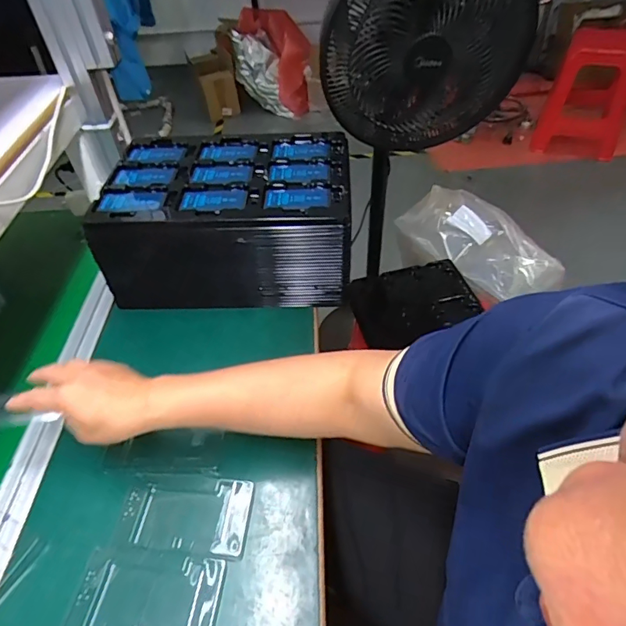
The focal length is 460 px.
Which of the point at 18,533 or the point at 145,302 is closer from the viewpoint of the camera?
the point at 18,533

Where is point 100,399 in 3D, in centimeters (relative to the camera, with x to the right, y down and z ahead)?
(-20.3, 8.3, 44.0)

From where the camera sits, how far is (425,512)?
0.489 m

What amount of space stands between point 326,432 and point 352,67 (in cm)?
59.0

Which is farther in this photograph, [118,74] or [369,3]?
[118,74]

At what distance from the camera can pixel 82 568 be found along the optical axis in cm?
43.0

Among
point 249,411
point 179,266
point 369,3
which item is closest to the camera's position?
point 249,411

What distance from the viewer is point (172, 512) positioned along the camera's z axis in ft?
1.516

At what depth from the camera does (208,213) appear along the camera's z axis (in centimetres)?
58.4

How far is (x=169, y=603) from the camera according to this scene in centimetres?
40.7

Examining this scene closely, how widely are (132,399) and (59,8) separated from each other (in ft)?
1.686

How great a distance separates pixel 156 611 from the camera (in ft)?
1.323

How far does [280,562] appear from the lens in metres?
0.430

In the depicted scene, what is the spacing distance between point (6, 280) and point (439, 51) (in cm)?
92.0

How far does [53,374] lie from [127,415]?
0.104m

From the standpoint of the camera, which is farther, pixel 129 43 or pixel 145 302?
pixel 129 43

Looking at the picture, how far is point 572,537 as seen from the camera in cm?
7.5

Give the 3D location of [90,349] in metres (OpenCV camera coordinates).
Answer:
(-0.298, 0.050, 0.618)

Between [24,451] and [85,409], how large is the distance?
0.520 feet

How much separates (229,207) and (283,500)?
35.3 centimetres

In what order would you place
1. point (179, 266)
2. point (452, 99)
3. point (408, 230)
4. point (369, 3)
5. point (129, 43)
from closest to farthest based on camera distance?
point (179, 266) < point (369, 3) < point (452, 99) < point (408, 230) < point (129, 43)

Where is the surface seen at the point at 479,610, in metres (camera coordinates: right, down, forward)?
(0.106, 0.190, 0.295)

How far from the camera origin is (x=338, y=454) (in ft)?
1.660
